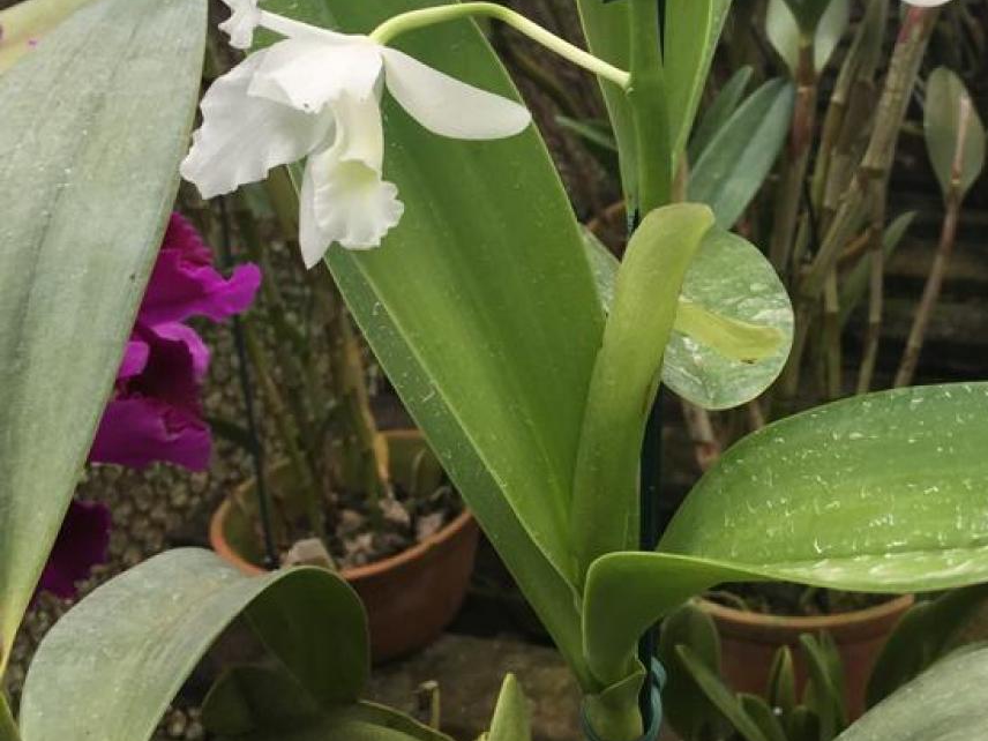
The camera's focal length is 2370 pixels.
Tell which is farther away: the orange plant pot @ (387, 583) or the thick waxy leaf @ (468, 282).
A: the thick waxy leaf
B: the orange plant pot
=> B
